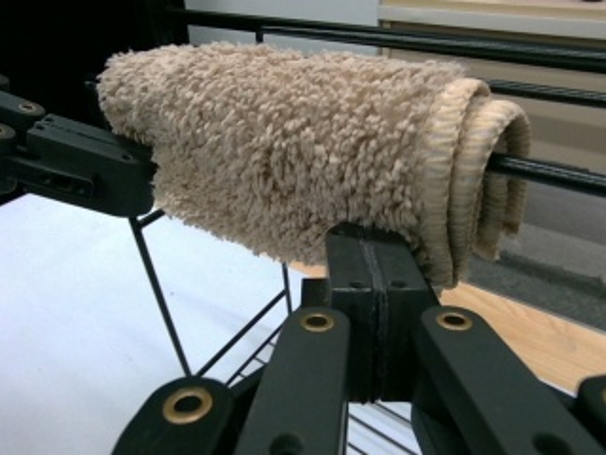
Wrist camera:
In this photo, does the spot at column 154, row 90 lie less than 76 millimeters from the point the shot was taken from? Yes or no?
no
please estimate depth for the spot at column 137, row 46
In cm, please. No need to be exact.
It's roughly 150 centimeters from the lens.
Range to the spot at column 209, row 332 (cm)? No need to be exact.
Roughly 39 centimeters.
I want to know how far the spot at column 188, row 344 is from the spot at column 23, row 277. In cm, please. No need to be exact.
Roughly 23 centimeters in a straight line.
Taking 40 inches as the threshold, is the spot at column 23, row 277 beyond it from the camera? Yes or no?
no
